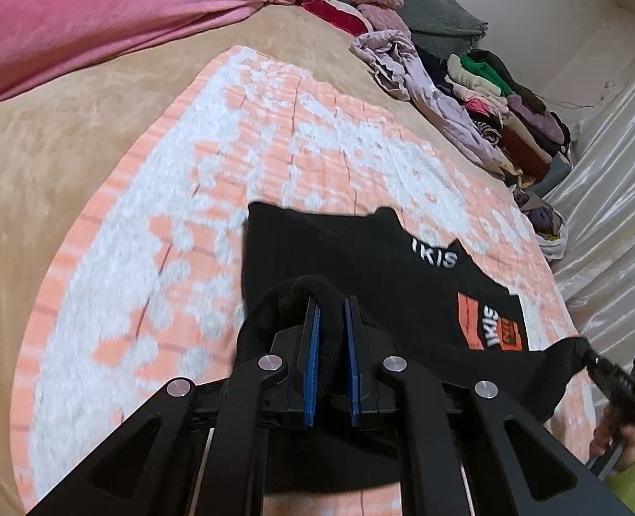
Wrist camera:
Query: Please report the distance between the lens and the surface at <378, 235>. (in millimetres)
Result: 285 millimetres, roughly.
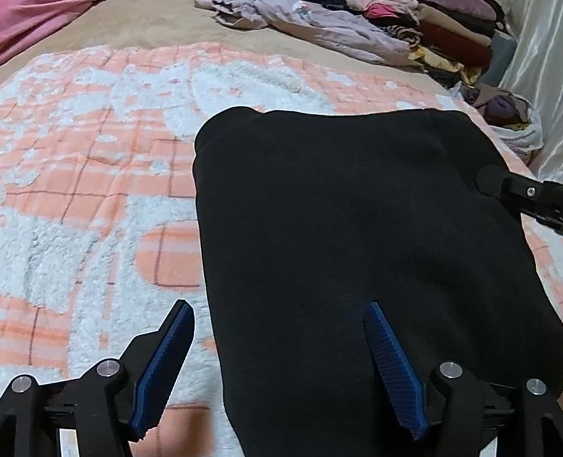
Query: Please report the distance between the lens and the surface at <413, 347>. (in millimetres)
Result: 84 millimetres, roughly.
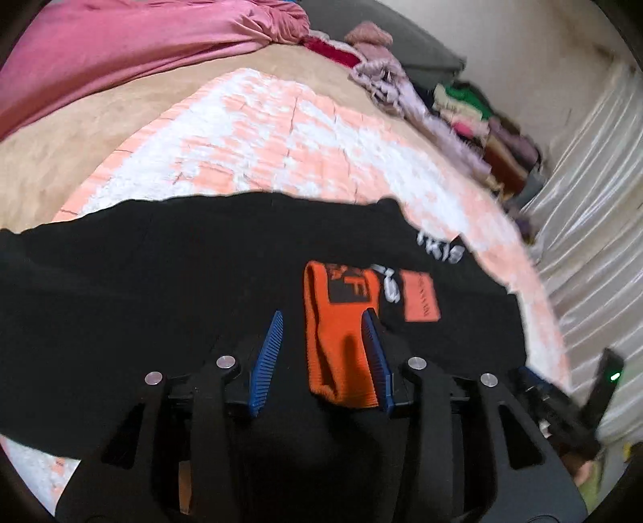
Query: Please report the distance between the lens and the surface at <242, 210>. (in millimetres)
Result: 155 millimetres, roughly.
